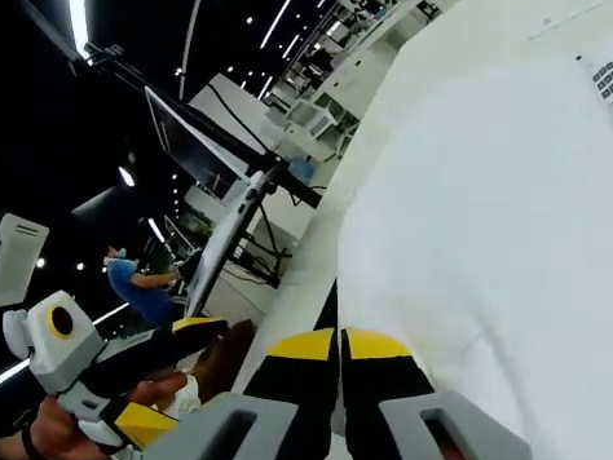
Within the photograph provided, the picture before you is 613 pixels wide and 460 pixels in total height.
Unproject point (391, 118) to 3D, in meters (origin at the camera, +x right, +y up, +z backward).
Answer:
(0.156, 0.209, -0.462)

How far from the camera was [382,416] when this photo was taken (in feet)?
0.185

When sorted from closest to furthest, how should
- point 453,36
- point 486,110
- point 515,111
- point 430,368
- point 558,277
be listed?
point 558,277
point 430,368
point 515,111
point 486,110
point 453,36

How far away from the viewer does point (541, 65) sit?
0.162 m

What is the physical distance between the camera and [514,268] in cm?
12.3

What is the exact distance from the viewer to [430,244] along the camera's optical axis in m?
0.201

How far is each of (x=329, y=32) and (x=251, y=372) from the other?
5795 millimetres

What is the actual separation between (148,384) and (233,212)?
0.976 ft

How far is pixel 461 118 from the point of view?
257mm

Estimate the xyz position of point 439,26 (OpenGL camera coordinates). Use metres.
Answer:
(0.371, 0.590, -0.560)

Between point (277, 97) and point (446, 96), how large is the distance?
5418mm

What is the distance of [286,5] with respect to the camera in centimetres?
394.3

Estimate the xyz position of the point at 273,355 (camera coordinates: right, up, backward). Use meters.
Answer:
(-0.012, -0.044, -0.089)

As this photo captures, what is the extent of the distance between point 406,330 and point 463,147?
0.596ft

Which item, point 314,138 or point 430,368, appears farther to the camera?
point 314,138

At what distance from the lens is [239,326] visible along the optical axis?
148.7 centimetres

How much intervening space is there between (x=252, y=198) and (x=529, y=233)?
1.134 ft

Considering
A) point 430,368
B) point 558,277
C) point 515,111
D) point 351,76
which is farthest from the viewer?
point 351,76

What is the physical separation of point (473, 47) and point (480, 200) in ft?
1.135

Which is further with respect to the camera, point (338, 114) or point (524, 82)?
point (338, 114)

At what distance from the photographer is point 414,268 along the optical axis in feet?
0.659

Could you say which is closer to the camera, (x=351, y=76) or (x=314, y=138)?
(x=351, y=76)

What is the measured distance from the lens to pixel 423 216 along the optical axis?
0.227 m
